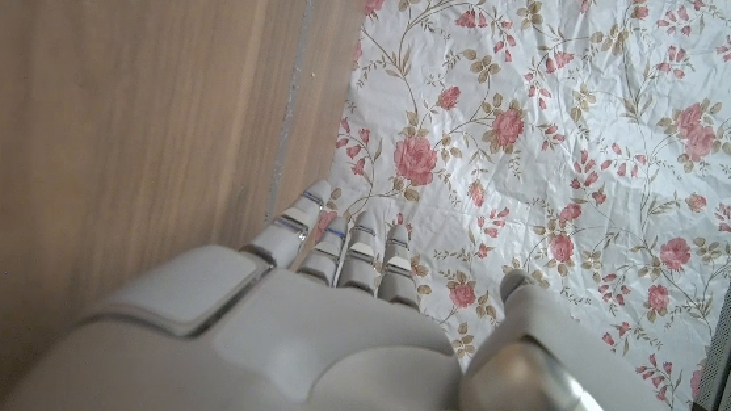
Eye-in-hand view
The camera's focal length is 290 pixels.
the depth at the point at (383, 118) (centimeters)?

about 51.6 cm

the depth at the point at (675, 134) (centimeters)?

about 51.1 cm

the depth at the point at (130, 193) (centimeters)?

about 11.7 cm

